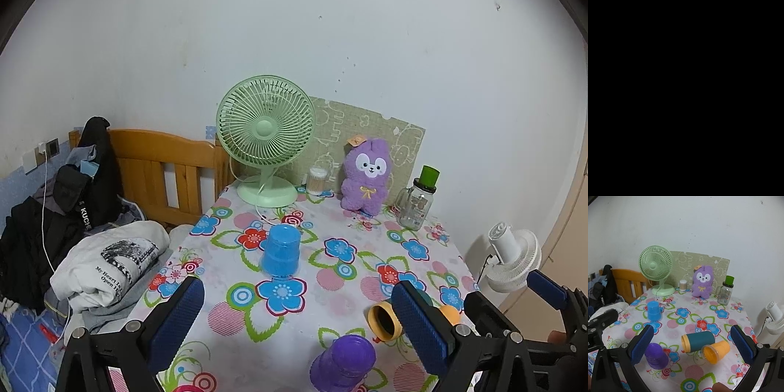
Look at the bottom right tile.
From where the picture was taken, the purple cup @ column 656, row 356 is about 18.5 cm away.
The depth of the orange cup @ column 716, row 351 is 21.4 cm.
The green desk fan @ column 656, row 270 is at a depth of 49.6 cm.
